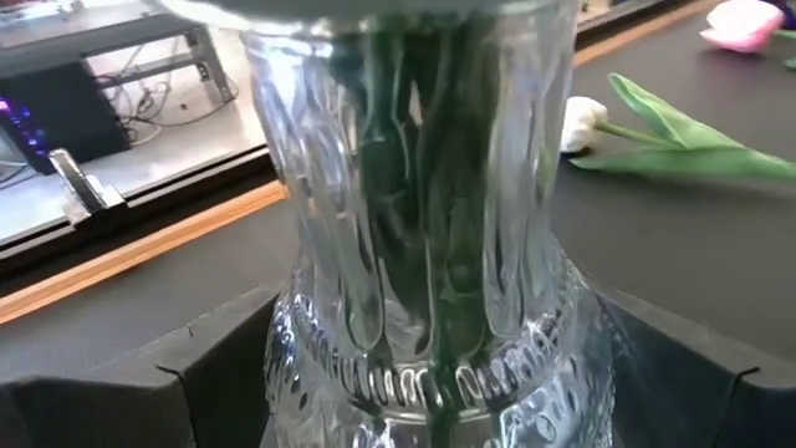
(1) Pushing it toward the image centre, which direction does the white tulip at column 587, row 112 go: right or left?
Solution: left
(2) Suppose the lens faces south horizontally: is the green stem at column 610, row 128 more to the west or east of the image centre?
Solution: west
